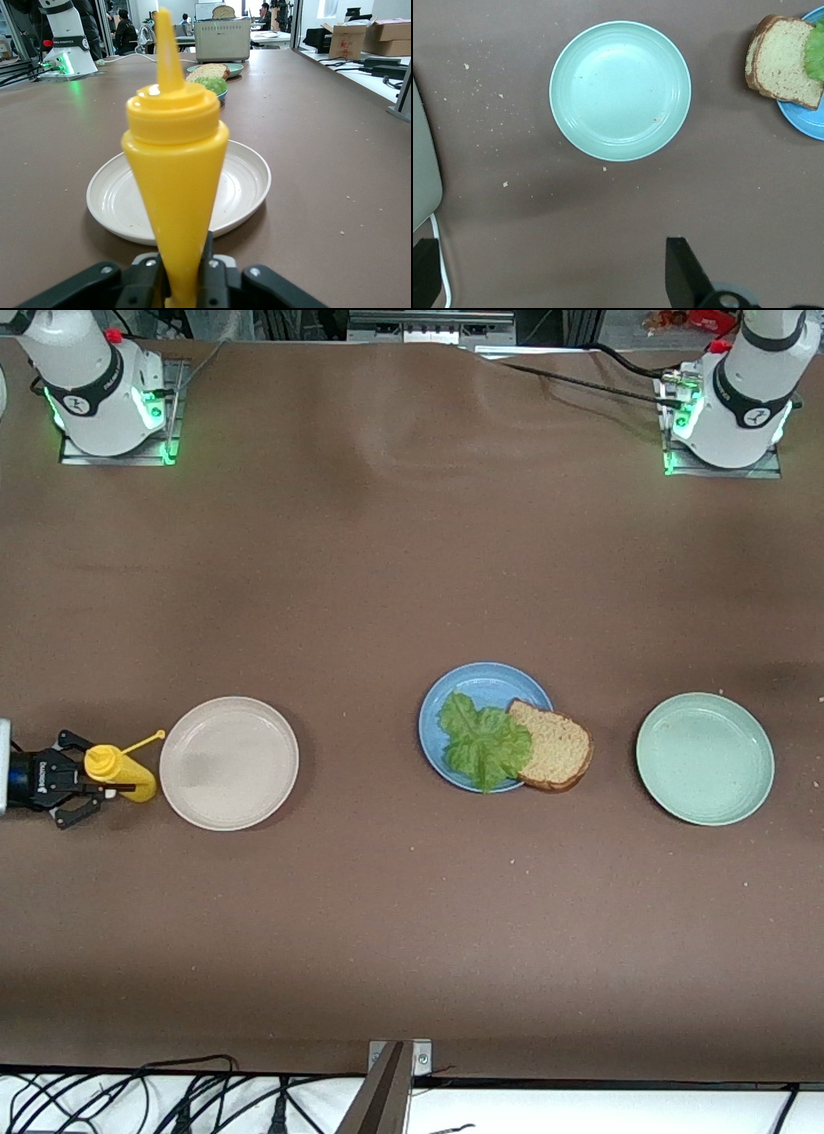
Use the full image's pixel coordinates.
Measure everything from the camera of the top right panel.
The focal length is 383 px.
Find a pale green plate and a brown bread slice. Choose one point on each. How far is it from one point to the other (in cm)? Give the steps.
Pale green plate: pixel (620, 92), depth ≈ 55.1 cm
Brown bread slice: pixel (783, 62), depth ≈ 49.7 cm
Difference in the image plane ≈ 21.1 cm
Depth difference = 55.1 - 49.7 = 5.4 cm
Straight-line distance = √(difference in the image plane² + depth difference²) = √(21.1² + 5.4²) = 21.8 cm
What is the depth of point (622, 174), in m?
0.572
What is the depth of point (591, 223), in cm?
58.1
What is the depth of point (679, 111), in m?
0.542
